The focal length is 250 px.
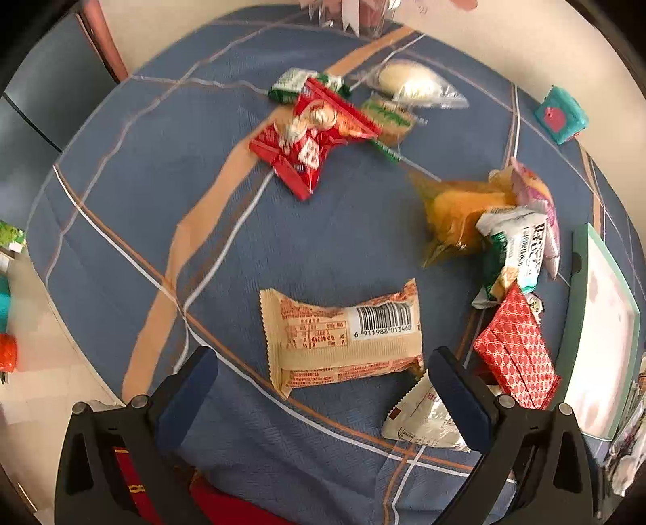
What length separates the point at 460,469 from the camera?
0.17 m

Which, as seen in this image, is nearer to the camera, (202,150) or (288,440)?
(288,440)

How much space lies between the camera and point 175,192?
0.738 feet

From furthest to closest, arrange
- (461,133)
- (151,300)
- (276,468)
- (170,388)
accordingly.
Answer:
(461,133) → (151,300) → (276,468) → (170,388)

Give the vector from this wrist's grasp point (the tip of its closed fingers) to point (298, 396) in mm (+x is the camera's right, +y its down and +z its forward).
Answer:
(-19, 63, 56)

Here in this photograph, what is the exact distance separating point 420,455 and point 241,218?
27.9 centimetres

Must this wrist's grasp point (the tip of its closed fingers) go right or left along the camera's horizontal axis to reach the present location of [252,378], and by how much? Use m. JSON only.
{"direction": "left", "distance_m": 0.056}

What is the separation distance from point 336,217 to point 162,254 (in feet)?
0.57

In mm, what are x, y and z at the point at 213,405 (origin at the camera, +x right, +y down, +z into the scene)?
(-94, 112, 181)

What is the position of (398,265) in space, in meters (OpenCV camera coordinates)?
(0.068, -0.010, 0.214)

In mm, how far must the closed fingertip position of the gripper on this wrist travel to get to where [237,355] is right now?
96

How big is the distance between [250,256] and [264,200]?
57 mm

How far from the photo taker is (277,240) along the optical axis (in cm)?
21.6

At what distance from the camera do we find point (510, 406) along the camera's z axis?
0.184 ft

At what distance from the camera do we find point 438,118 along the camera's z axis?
0.877 ft

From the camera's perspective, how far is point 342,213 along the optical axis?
22.5cm

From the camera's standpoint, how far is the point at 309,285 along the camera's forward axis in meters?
0.21

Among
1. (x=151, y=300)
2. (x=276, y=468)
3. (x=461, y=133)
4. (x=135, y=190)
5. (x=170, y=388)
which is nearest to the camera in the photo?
(x=170, y=388)

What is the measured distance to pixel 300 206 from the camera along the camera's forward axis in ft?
0.74

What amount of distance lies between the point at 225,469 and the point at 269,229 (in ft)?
0.75

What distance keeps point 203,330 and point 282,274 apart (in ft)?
0.28

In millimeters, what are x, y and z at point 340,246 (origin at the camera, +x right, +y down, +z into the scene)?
(16, -27, 217)

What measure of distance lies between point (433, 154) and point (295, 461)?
1.156ft

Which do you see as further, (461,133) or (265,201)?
(461,133)

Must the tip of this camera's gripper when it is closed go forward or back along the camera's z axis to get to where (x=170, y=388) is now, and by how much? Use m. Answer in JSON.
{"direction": "back", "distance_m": 0.062}

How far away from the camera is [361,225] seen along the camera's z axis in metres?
0.22
